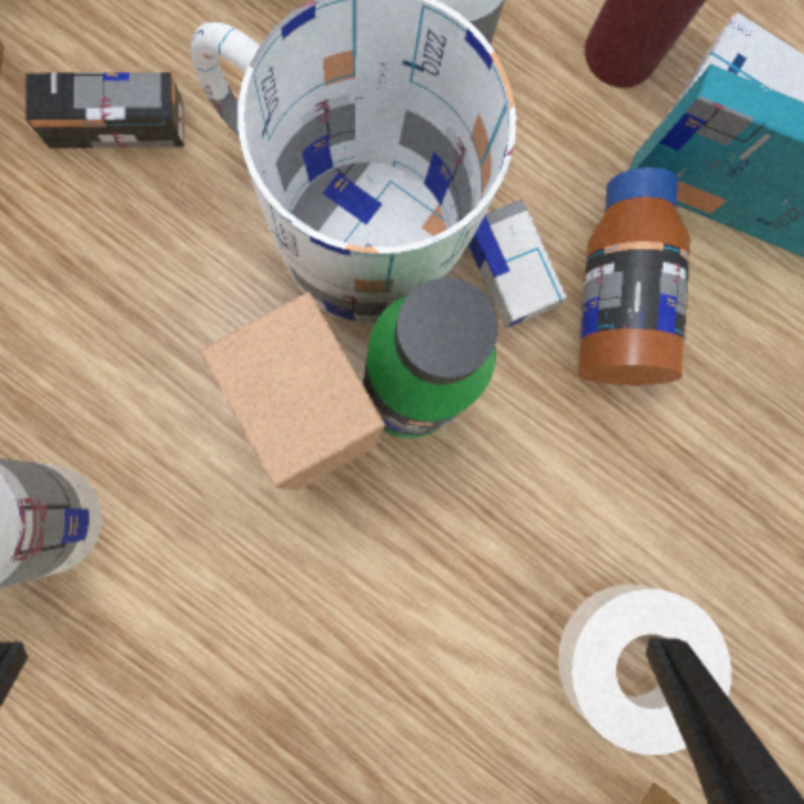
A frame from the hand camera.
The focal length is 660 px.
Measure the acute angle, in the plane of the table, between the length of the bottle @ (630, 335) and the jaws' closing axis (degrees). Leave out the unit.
84
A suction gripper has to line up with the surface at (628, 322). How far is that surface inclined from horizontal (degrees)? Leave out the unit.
27
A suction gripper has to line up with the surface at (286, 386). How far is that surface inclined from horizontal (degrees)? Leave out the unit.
0
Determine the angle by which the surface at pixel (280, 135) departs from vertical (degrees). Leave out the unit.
2
